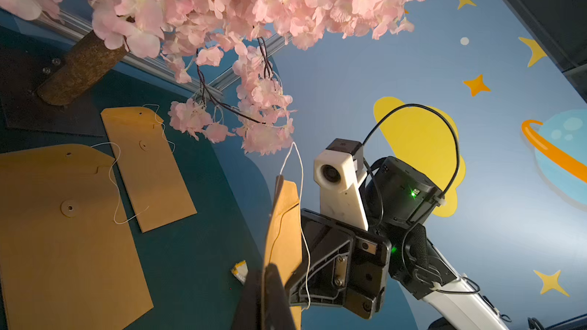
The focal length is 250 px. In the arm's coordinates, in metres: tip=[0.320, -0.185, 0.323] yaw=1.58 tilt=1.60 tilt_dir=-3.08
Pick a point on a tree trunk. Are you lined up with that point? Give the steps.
Tree trunk: at (89, 59)
Going straight down, the gripper lands: below the image
Offset right in the image ≈ -0.164 m
Offset up in the image ≈ 0.299 m
Image right, in the arm's axes = (cos(yaw), sin(yaw)) = (cos(1.58), sin(1.58)) = (-0.009, 1.000)
Image up, in the arm's axes = (-sin(yaw), cos(yaw)) = (-1.000, -0.009)
Move = offset right · image right + offset up · image up = -0.164 · (-0.009, 1.000) + 0.299 · (-1.000, -0.009) = (-0.298, -0.167) m
Goal = tip + move = (0.320, -0.185) + (-0.298, -0.167) = (0.022, -0.352) m
Length of the move = √((-0.298)² + (-0.167)²) = 0.342 m
Lined up (within 0.02 m)? 0.342 ≥ 0.02, so no
